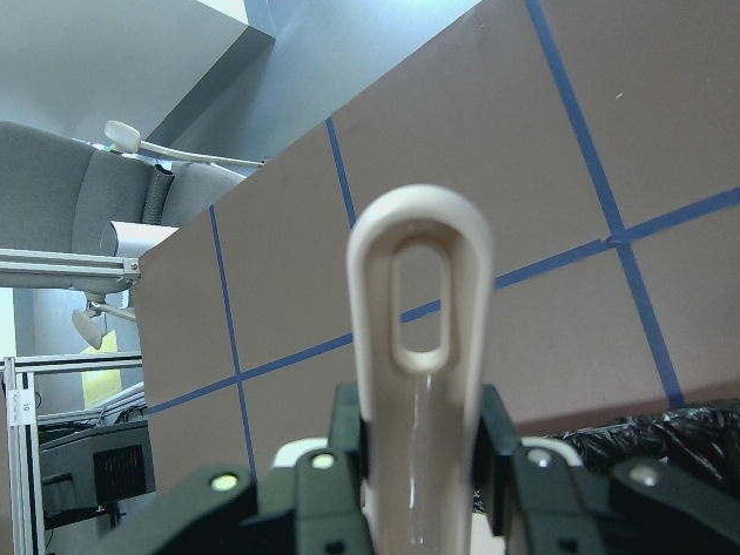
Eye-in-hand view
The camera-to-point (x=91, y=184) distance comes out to 1502 mm.
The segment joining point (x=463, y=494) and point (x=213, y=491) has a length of 68 mm.
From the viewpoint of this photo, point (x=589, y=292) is 402 mm away.
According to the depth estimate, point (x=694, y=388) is 352 mm from the camera.
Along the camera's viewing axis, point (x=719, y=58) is 353 mm out.
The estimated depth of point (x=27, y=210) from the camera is 1441 mm.
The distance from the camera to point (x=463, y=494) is 140 mm.
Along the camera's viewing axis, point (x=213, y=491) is 100 mm out.
